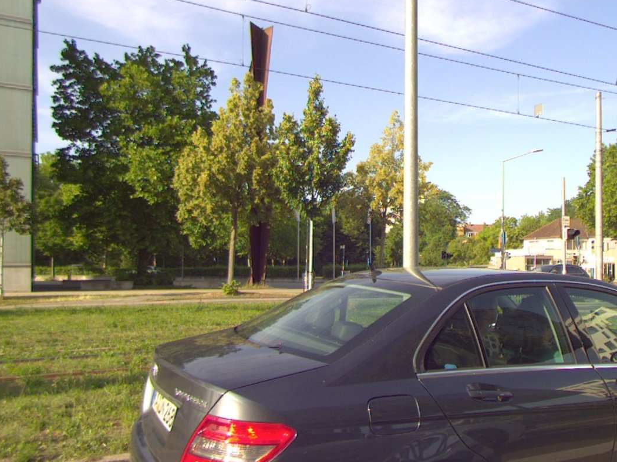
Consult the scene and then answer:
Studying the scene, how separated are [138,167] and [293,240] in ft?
122

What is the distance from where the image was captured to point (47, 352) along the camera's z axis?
29.5 ft

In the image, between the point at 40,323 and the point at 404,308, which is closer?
the point at 404,308

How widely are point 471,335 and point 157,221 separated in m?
38.8

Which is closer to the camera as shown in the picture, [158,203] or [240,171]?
[240,171]

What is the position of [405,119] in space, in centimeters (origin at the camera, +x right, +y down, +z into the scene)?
(105, -114, 614)

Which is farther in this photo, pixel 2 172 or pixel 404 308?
pixel 2 172

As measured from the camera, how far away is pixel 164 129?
37.4 metres

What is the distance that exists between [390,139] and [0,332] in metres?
29.0

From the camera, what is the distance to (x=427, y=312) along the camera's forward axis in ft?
8.24

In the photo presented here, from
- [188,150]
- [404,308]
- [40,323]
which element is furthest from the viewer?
[188,150]

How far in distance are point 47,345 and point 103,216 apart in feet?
94.0

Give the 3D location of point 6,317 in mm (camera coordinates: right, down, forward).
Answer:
(-6881, 1930, 14019)

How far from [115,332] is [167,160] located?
27.1 metres

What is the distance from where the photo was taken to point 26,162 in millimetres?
34161

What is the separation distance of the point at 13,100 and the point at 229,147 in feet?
42.4

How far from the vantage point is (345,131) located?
53.4ft

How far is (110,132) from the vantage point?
43.9m

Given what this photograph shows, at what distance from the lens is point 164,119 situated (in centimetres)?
3701

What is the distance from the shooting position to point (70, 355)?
8.81 meters

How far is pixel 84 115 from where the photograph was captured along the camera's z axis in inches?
1580

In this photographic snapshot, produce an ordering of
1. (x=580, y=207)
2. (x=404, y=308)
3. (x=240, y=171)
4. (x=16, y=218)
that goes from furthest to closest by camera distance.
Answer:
(x=580, y=207)
(x=240, y=171)
(x=16, y=218)
(x=404, y=308)

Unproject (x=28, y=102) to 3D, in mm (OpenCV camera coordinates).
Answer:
(-15551, -6880, 34594)
